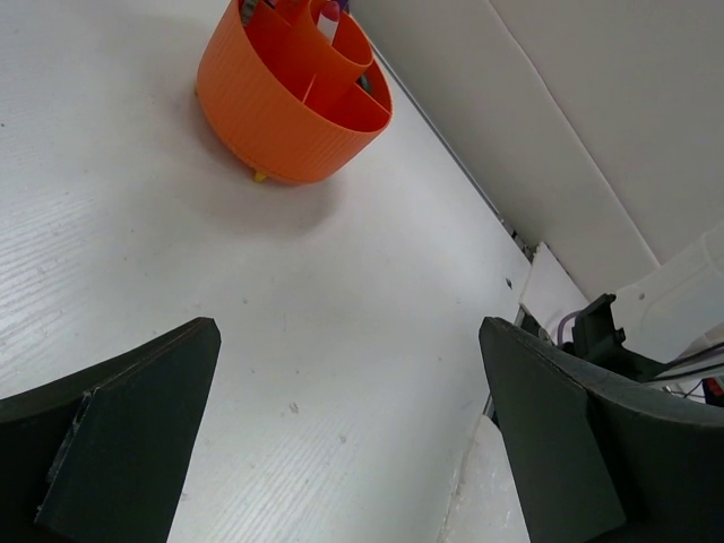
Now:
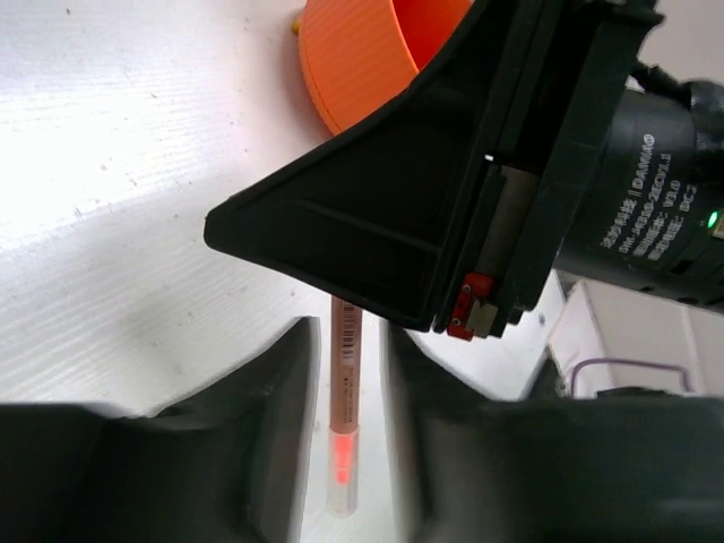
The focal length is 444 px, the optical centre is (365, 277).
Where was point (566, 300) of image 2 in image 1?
[531, 261]
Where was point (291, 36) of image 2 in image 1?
[194, 97]
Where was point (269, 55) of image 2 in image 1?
[180, 117]
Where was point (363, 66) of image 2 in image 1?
[249, 101]
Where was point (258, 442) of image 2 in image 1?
on the gripper
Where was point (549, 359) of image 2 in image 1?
[526, 318]
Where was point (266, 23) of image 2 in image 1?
[171, 93]
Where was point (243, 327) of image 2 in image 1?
hidden
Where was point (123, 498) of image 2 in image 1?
on the gripper
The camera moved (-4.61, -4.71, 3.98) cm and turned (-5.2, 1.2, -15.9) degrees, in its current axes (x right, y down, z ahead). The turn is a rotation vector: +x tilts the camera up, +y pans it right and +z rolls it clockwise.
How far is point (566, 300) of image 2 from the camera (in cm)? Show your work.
Same point in image 1: (531, 261)
Lens distortion: small
Corrected for the turn = (531, 261) rotated by (5.2, -1.2, 15.9) degrees = (525, 266)
Shift in x = 525 - 566 = -41 px
Pixels from centre = 525 - 365 = 160 px
Depth = (focal length · move right - pixels from centre · move ahead) / shift = (444 · (-4.61) - 160 · 3.98) / (-41) = (-2046.84 - 636.8) / (-41) = -2683.64 / (-41) = 65.5 cm
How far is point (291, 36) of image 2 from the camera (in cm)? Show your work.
Same point in image 1: (194, 97)
Lens distortion: small
Corrected for the turn = (194, 97) rotated by (5.2, -1.2, 15.9) degrees = (240, 3)
Shift in x = 240 - 291 = -51 px
Pixels from centre = 240 - 365 = -125 px
Depth = (focal length · move right - pixels from centre · move ahead) / shift = (444 · (-4.61) - (-125) · 3.98) / (-51) = (-2046.84 - (-497.5)) / (-51) = -1549.34 / (-51) = 30.4 cm
